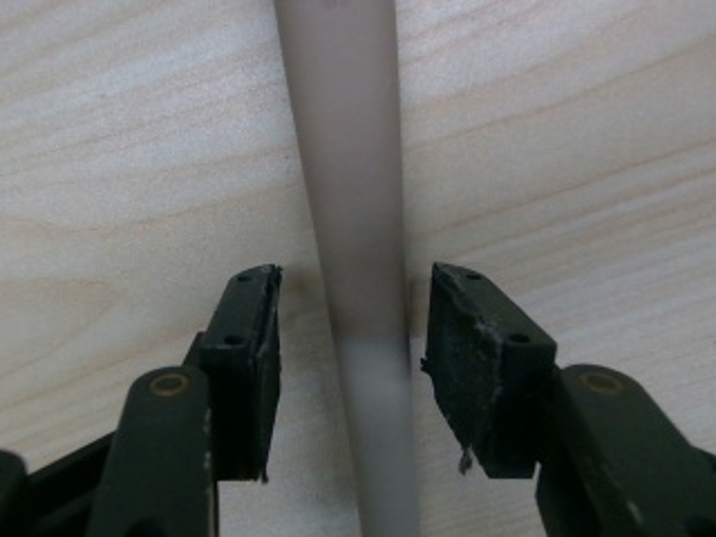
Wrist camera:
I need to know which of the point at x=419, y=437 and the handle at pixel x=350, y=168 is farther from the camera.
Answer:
The point at x=419, y=437.
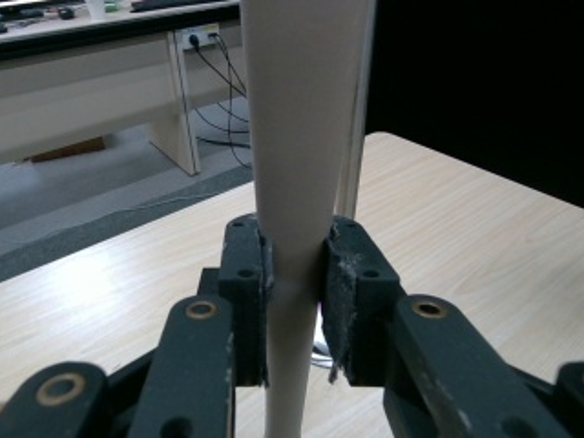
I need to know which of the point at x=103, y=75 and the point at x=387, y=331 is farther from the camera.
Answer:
The point at x=103, y=75.
